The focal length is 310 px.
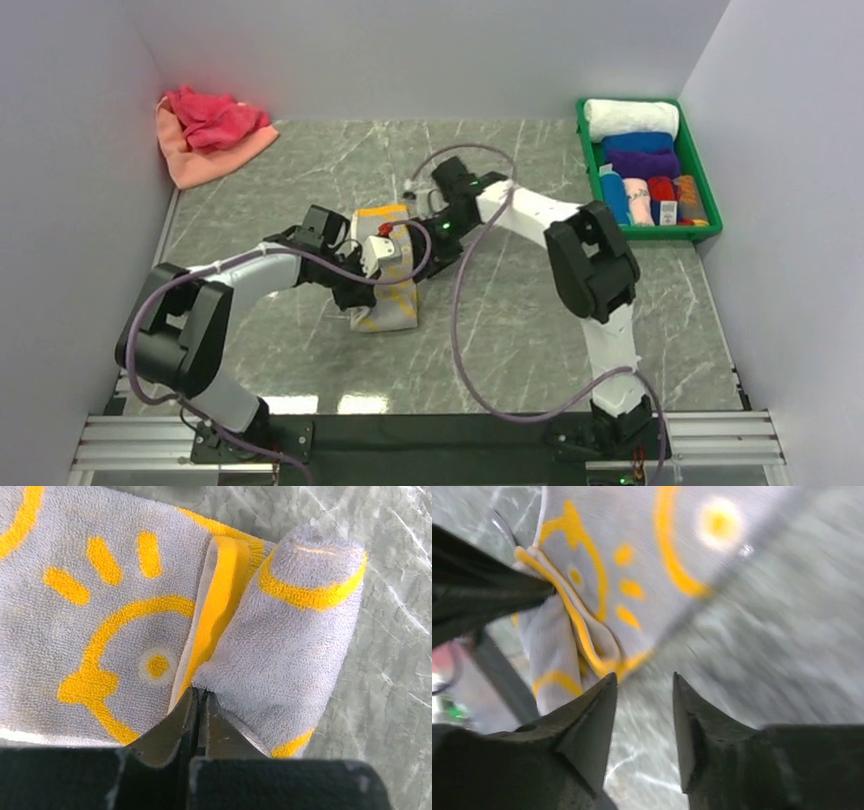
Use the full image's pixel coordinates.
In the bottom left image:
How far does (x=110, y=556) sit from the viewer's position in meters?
0.14

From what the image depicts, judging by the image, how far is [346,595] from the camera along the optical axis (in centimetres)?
12.4

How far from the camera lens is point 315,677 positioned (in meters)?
0.14

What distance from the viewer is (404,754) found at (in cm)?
19.3

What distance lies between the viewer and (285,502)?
16.2 centimetres

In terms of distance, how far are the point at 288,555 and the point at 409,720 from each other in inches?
5.44

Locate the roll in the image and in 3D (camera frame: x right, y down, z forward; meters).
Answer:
(296, 626), at (0.033, -0.009, 0.128)

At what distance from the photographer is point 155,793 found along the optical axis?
0.05 m

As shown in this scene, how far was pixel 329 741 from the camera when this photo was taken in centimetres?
18.2

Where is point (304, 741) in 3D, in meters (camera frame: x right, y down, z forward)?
(0.042, 0.044, 0.146)

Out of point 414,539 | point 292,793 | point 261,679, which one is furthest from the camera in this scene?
point 414,539

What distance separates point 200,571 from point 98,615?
0.171 feet

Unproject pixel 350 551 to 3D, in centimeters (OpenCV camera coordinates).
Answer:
(5.1, -3.7, 12.1)

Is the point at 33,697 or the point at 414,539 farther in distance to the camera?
the point at 414,539

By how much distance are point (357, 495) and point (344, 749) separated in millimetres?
144

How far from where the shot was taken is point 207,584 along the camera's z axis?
14.7cm

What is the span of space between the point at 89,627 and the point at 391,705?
6.92 inches

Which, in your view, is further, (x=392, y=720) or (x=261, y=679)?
(x=392, y=720)
